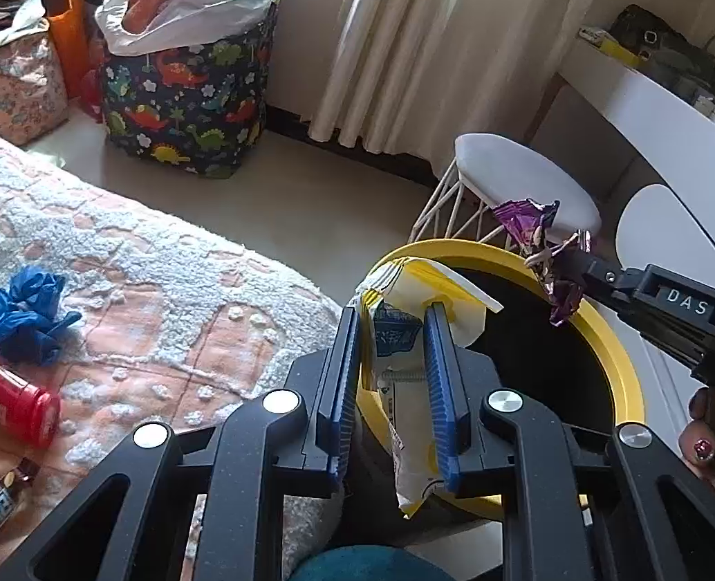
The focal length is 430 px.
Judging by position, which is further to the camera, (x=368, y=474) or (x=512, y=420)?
(x=368, y=474)

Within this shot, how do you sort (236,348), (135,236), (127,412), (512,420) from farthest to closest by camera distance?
(135,236) → (236,348) → (127,412) → (512,420)

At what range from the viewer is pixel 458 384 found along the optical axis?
3.42 inches

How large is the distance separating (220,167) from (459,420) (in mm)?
1203

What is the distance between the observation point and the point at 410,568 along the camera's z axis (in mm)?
198

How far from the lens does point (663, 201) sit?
0.587 metres

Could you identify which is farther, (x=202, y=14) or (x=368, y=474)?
(x=202, y=14)

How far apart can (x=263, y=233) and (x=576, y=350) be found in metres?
0.876

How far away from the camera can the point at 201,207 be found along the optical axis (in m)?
1.079

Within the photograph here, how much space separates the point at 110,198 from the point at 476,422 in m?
0.362

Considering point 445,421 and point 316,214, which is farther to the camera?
point 316,214

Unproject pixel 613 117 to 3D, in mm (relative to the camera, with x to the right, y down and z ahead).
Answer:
(579, -371, 776)

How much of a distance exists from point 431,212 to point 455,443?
2.732 ft

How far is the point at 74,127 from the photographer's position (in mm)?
1105

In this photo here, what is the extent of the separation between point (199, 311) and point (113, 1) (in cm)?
100.7

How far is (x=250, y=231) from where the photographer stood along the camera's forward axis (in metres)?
1.086

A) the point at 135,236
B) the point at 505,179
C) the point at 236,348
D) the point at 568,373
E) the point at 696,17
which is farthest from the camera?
the point at 696,17

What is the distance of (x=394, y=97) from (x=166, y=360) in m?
1.136

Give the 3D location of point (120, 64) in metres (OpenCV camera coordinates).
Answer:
(-0.629, -0.548, 0.861)

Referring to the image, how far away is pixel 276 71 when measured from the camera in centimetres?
124.1

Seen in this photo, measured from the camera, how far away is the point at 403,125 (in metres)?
1.265

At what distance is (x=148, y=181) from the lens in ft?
3.500

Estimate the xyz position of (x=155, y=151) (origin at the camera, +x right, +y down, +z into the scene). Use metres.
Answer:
(-0.576, -0.366, 1.055)
